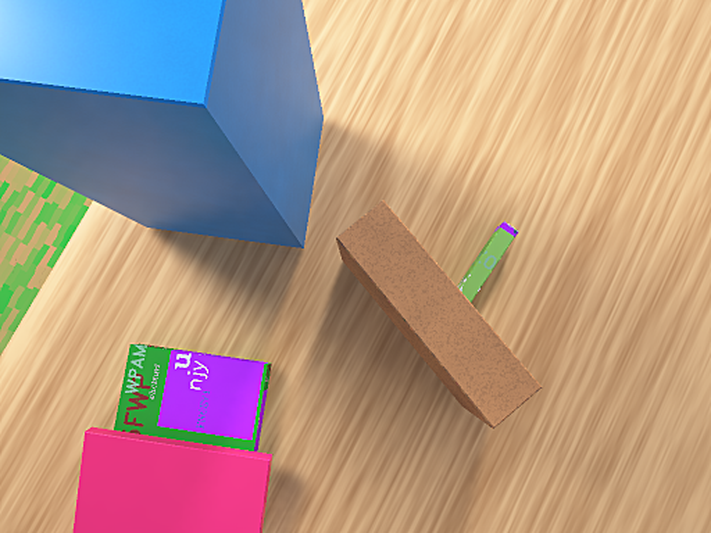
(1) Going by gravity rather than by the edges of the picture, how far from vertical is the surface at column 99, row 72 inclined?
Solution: roughly 90 degrees
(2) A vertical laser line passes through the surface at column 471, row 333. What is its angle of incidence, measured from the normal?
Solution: roughly 0 degrees
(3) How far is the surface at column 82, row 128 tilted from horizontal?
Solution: roughly 90 degrees
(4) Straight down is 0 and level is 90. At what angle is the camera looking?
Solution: roughly 7 degrees
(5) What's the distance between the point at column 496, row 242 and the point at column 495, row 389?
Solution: roughly 114 mm
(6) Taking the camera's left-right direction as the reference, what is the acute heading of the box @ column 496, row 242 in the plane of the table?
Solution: roughly 55 degrees
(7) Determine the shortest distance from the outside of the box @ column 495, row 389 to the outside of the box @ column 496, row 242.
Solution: roughly 5 mm
